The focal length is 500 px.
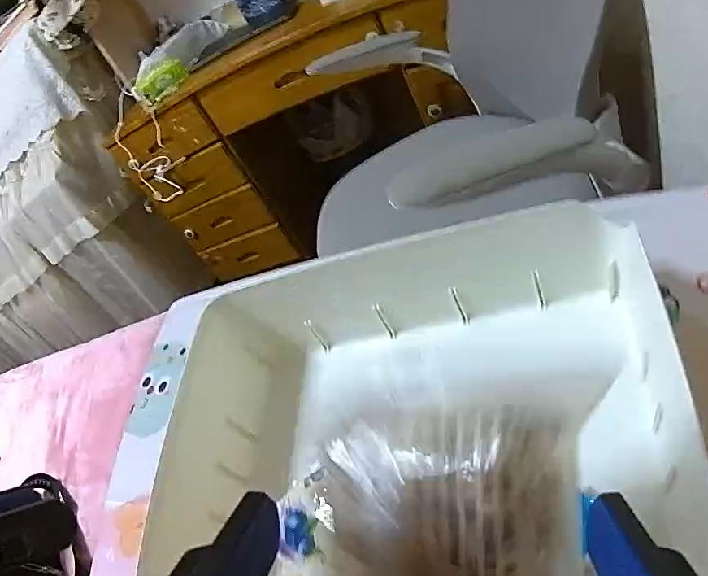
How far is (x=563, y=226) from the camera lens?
29.5cm

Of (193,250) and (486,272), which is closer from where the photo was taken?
(486,272)

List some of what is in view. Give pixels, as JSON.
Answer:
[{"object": "brown snack", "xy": [462, 538]}]

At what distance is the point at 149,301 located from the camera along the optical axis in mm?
1557

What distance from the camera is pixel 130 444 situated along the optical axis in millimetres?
468

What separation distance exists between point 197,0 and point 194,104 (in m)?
0.58

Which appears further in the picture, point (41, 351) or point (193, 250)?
point (41, 351)

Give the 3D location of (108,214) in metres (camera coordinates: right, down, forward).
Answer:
(-0.753, -0.245, 1.384)

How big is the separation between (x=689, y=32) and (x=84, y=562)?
932 mm

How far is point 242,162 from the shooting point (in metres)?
1.32

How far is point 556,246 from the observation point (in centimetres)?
30.6

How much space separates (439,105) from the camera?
111.2 cm

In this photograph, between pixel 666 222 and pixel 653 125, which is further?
pixel 653 125

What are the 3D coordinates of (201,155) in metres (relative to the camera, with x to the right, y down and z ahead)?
(-0.419, -0.364, 1.279)

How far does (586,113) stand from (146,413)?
2.034 ft

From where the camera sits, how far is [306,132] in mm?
1572

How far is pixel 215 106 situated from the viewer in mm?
1174

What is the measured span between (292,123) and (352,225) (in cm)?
84.2
